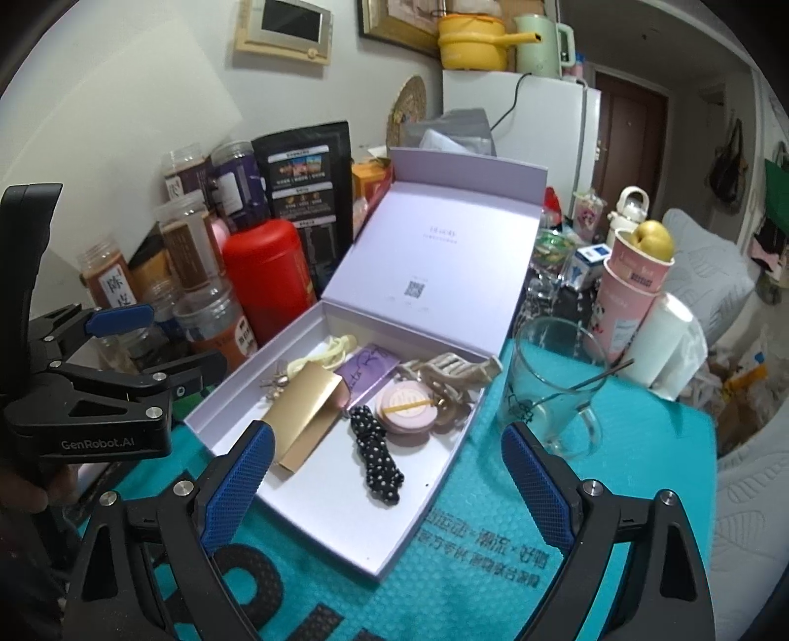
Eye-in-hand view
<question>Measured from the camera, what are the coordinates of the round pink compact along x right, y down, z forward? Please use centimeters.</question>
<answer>(2.6, 7.0, 26.4)</answer>
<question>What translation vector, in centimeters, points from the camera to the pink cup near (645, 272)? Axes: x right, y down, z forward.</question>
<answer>(28.3, -7.0, 23.9)</answer>
